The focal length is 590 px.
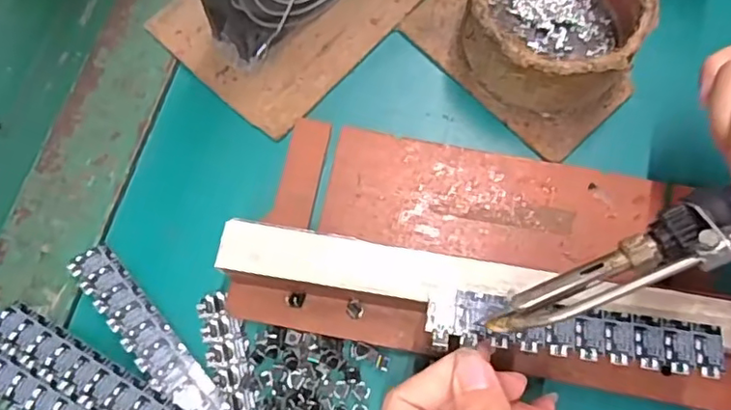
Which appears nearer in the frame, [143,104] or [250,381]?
[250,381]

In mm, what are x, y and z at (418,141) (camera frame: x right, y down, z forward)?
(26, -31, 287)

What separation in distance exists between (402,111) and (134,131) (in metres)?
0.134

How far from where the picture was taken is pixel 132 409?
23.6 cm

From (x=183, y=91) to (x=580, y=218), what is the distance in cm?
20.4

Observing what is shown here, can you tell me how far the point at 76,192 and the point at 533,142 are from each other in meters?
0.223

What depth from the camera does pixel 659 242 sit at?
0.203 meters

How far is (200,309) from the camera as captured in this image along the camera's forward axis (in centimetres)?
26.8

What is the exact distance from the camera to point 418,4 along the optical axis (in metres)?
0.320

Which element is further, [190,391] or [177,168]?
[177,168]

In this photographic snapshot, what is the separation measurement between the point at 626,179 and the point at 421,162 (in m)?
0.096

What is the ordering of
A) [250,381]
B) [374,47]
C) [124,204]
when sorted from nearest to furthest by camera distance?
[250,381], [124,204], [374,47]

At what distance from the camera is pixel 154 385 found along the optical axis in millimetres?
244

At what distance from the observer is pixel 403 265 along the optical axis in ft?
0.776

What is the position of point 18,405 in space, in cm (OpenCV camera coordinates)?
(-14.2, 8.2, 24.2)

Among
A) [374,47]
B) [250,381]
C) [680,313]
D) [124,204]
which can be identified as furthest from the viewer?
[374,47]

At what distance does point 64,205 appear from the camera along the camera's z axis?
0.926 ft

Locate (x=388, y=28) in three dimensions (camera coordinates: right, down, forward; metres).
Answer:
(0.012, -0.093, 0.314)

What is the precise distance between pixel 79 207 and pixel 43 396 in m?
0.086

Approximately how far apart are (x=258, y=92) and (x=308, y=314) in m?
0.117

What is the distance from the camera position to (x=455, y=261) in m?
0.237

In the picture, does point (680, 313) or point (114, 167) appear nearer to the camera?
point (680, 313)

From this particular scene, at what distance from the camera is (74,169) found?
28.8 cm
